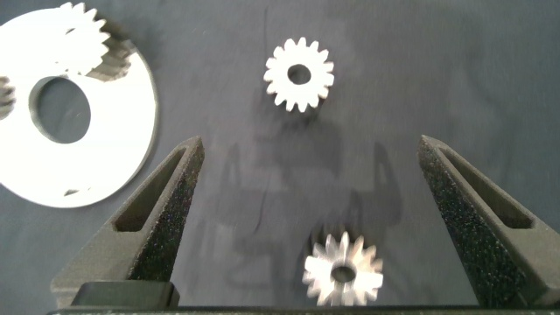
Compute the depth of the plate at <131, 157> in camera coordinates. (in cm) 19.9 centimeters
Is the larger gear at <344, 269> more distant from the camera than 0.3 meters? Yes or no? no
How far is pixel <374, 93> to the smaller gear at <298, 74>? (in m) 0.053 meters
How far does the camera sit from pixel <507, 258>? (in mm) 71 millimeters
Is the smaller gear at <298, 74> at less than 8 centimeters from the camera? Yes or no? no
